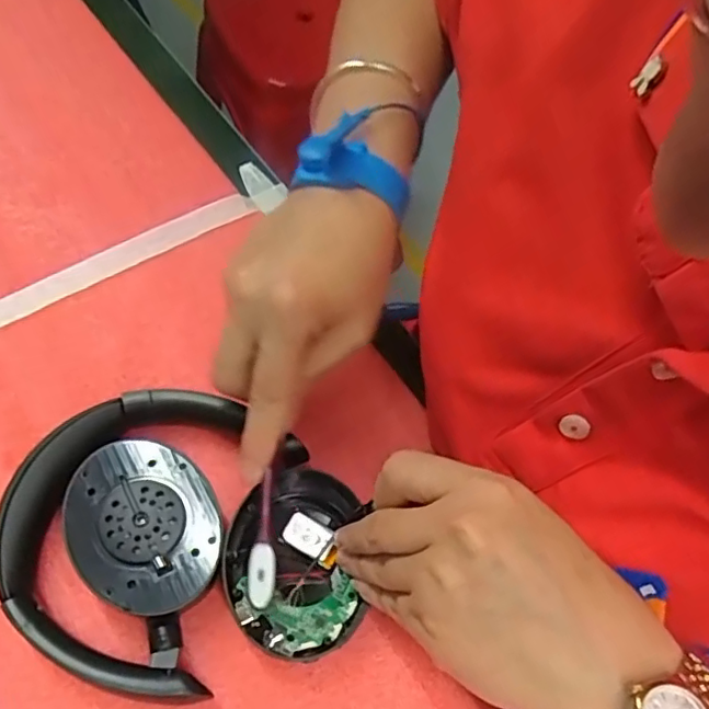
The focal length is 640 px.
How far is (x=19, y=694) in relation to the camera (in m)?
0.263

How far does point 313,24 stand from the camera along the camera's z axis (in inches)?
40.44

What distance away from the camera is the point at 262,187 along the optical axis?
468mm

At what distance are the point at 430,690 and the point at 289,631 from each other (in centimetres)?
7.3

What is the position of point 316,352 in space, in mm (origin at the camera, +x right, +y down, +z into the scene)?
(-19, 1, 304)

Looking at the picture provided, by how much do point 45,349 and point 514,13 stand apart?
286 mm

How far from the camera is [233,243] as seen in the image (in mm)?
419

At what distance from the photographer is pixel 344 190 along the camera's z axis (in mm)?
322

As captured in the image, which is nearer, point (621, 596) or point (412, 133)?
point (621, 596)

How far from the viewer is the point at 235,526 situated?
0.973 feet

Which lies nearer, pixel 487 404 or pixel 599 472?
pixel 599 472

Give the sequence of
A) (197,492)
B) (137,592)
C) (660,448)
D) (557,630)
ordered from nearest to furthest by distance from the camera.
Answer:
1. (557,630)
2. (660,448)
3. (137,592)
4. (197,492)

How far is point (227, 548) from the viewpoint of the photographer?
0.290 metres

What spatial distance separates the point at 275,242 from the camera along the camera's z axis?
0.303 metres

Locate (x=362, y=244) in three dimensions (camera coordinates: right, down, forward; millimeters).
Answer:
(3, -47, 303)

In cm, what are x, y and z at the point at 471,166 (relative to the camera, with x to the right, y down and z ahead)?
(5.1, -8.1, 31.0)

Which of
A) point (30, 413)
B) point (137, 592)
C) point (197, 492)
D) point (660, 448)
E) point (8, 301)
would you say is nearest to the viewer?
point (660, 448)

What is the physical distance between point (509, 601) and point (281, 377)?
5.41 inches

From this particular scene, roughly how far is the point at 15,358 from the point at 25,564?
134 mm

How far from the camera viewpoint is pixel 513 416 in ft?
0.929

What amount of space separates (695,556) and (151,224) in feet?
1.168

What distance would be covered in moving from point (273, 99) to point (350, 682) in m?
0.882

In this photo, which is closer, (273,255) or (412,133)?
(273,255)
